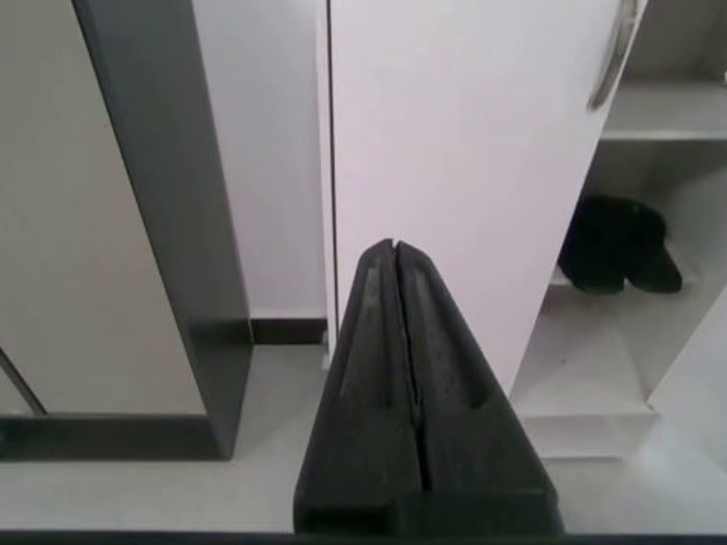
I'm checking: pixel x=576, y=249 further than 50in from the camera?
No.
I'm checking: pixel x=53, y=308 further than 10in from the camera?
Yes.
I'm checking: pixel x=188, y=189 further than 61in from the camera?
No.
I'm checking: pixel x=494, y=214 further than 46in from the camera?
No.
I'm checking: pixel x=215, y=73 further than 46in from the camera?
No.
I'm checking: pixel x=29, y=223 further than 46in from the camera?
No.
